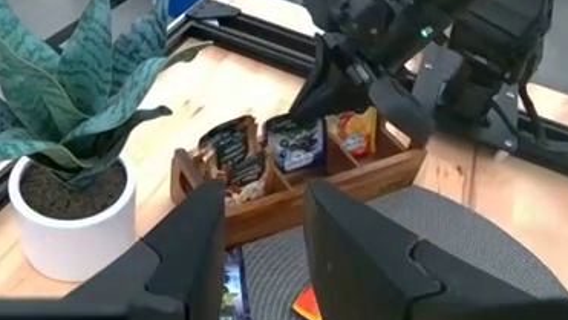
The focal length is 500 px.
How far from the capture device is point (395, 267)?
0.232ft

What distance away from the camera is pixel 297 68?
64.4cm

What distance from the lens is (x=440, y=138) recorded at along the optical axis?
2.012 feet

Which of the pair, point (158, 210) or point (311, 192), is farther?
point (158, 210)

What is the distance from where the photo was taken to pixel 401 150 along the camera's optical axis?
0.528 metres

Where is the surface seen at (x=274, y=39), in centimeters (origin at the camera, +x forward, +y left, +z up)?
(68.0, 1.4, 16.8)

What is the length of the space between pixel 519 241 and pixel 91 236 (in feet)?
1.332

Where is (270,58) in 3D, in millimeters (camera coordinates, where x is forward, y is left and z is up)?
(649, 20, 134)

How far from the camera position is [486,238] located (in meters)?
0.512

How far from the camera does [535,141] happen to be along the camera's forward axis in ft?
1.974

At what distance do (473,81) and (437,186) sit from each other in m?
0.129

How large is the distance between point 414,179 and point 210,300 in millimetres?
492

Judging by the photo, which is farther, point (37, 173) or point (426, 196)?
point (426, 196)

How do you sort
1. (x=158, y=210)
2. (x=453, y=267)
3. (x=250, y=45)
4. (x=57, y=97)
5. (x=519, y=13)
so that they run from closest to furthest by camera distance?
(x=453, y=267) → (x=57, y=97) → (x=158, y=210) → (x=519, y=13) → (x=250, y=45)

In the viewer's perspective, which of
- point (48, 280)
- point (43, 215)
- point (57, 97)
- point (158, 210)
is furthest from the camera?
point (158, 210)

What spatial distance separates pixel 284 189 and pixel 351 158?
0.083 m

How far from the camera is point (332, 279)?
91 millimetres

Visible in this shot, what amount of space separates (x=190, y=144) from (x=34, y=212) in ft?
0.670

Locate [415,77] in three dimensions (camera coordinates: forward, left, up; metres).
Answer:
(0.661, -0.168, 0.108)

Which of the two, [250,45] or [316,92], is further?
[250,45]

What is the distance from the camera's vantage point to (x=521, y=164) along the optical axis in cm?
60.8

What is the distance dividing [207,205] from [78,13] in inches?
92.43

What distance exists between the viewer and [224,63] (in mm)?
637
